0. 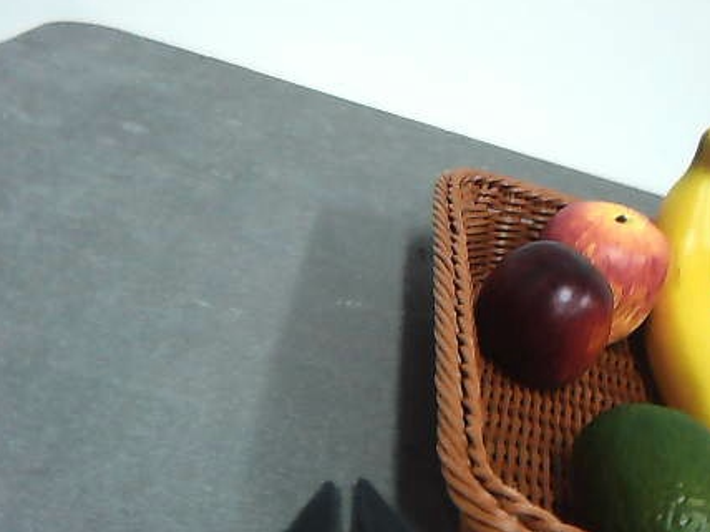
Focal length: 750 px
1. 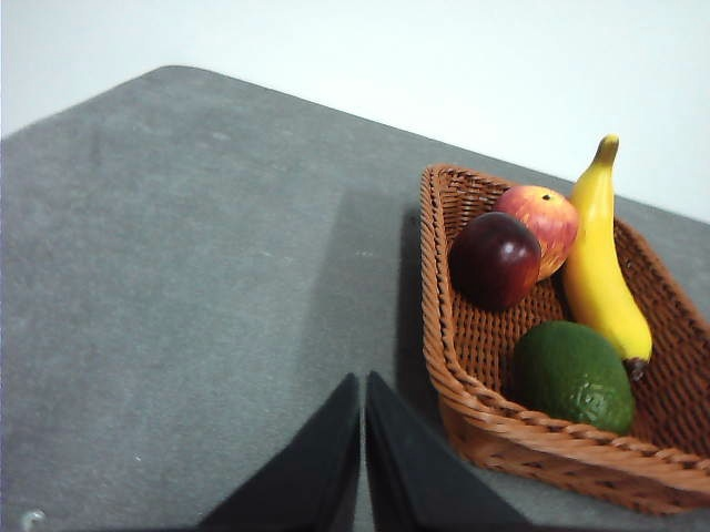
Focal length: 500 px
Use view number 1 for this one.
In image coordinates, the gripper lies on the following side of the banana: left.
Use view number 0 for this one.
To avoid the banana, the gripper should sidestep left.
